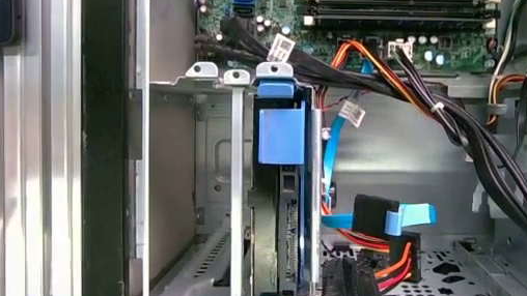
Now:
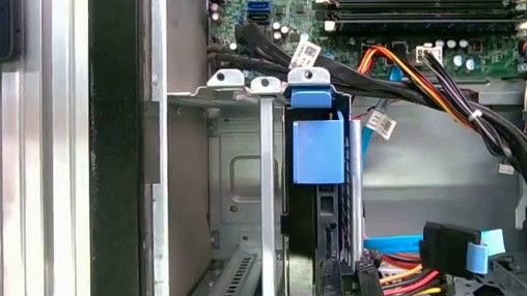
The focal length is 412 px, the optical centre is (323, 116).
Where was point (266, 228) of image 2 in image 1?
[234, 202]
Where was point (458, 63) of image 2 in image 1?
[428, 58]
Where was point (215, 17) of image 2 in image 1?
[203, 9]
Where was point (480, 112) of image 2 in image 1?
[442, 104]
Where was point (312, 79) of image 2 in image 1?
[277, 72]
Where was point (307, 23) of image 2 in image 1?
[289, 17]
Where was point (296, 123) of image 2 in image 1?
[262, 111]
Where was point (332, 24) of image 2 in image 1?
[311, 19]
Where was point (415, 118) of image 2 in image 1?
[387, 108]
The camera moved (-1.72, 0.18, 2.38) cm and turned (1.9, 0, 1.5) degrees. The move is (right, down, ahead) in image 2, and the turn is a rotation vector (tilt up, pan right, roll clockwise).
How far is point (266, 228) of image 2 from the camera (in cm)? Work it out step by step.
In image 1: (234, 202)
Lens distortion: small
With the camera's turn undone = (234, 202) rotated by (-1.9, 0, -1.5) degrees = (236, 219)
Shift in x = 236 - 266 = -30 px
Pixels from centre = 236 - 323 = -87 px
Depth = (focal length * move right - pixels from centre * move ahead) / shift = (412 * (-1.72) - (-87) * 2.38) / (-30) = (-708.64 - (-207.06)) / (-30) = -501.58 / (-30) = 16.7 cm
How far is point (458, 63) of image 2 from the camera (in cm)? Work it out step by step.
In image 1: (428, 58)
Lens distortion: small
With the camera's turn undone = (428, 58) rotated by (-1.9, 0, -1.5) degrees = (426, 69)
Shift in x = 426 - 458 = -32 px
Pixels from centre = 426 - 323 = 103 px
Depth = (focal length * move right - pixels from centre * move ahead) / shift = (412 * (-1.72) - 103 * 2.38) / (-32) = (-708.64 - 245.14) / (-32) = -953.78 / (-32) = 29.8 cm
